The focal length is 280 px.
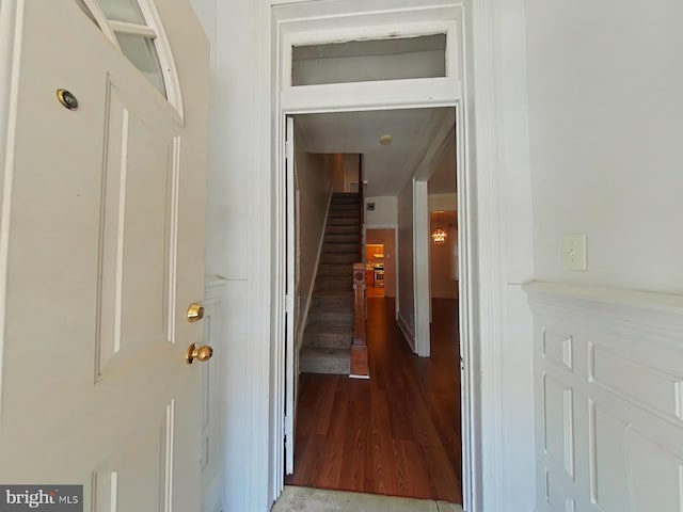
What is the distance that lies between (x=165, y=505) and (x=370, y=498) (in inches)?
45.8

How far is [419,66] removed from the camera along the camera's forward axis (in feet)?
5.16

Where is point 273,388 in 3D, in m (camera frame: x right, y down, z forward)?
(-0.34, 0.68, 1.43)

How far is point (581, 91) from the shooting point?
985 mm

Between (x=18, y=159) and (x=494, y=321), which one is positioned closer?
(x=18, y=159)

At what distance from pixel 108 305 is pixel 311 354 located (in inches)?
116

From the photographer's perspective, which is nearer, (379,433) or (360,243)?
(379,433)

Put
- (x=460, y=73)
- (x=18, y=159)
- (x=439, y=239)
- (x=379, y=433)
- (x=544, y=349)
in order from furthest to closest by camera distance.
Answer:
(x=439, y=239)
(x=379, y=433)
(x=460, y=73)
(x=544, y=349)
(x=18, y=159)

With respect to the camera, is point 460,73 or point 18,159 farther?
point 460,73

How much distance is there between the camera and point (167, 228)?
0.78 metres

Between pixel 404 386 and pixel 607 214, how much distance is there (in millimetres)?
2560

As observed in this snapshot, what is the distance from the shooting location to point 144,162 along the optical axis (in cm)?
69

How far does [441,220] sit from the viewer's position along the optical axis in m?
8.67

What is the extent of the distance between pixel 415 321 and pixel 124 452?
147 inches

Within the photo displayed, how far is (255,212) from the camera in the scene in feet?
4.52

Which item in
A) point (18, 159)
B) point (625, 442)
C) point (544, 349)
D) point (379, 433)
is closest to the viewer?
point (18, 159)

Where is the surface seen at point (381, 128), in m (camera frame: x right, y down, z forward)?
(0.40, -1.27, 2.79)

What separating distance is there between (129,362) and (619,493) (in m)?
1.39

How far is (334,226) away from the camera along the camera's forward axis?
5637 mm

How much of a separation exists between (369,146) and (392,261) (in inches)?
254

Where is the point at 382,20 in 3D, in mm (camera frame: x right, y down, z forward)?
(216, -1237, 1474)

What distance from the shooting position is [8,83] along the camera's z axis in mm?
408

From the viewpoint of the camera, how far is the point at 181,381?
2.77 feet
